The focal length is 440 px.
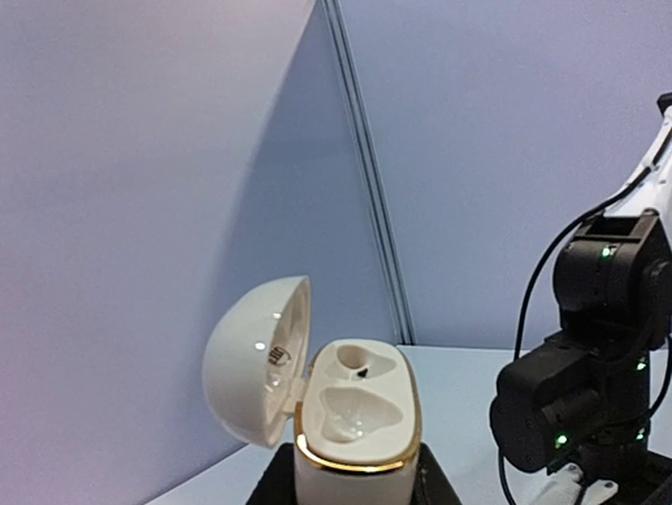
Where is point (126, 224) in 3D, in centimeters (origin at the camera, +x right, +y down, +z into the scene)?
(-31.6, -4.0, 61.7)

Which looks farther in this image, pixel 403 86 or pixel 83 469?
pixel 403 86

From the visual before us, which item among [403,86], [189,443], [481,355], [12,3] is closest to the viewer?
[12,3]

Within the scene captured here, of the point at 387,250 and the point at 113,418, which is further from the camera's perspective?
the point at 387,250

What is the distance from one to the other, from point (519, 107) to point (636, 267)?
644mm

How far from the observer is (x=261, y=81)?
32.52 inches

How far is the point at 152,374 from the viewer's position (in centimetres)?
62.8

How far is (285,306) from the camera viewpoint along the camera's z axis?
9.1 cm

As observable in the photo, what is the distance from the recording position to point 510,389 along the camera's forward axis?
0.24 metres

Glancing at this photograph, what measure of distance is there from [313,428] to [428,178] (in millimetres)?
925

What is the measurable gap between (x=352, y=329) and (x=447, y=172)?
0.40m

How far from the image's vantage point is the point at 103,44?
58.3 cm

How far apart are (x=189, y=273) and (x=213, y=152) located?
0.704 feet

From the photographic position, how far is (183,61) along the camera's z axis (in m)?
0.70

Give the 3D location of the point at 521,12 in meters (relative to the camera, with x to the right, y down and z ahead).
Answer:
(0.357, -0.460, 0.713)

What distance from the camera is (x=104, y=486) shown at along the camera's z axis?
1.776ft

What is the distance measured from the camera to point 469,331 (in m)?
0.97

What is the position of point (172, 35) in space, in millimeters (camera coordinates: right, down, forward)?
(-291, -376, 677)

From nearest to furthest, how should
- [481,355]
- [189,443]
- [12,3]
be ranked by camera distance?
[12,3] → [189,443] → [481,355]

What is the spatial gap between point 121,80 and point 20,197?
0.808ft

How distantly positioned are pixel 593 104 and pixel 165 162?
0.75 m

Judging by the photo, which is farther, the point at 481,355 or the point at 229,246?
the point at 481,355

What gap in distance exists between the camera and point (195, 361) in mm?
687
